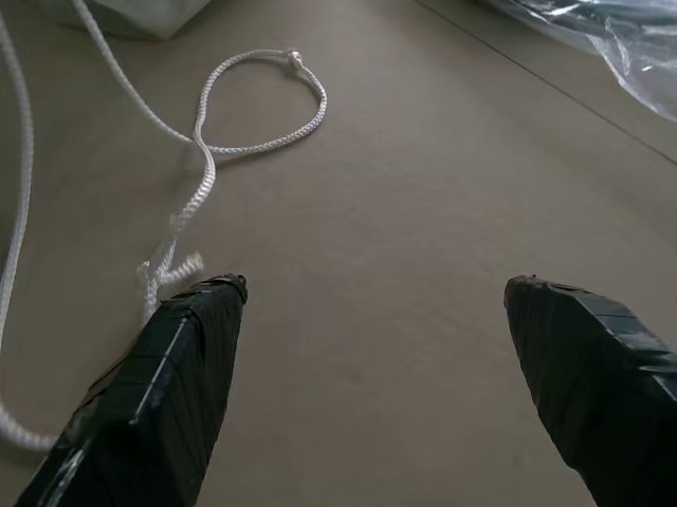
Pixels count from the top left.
**How far is the point at x=193, y=399 from me, looking through this camera? Reply in plain English.**
6.8 cm from the camera.

**Tell me the distance between the camera and the point at x=431, y=283. Reply in plain English.**
About 16.1 cm.

**which one closer to camera, the point at x=391, y=255 or the point at x=290, y=75? Reply in plain English.**
Looks like the point at x=391, y=255.

**Guess how far the point at x=494, y=274 is from the lens. Reply in plain English.**
It's roughly 16.3 cm from the lens.

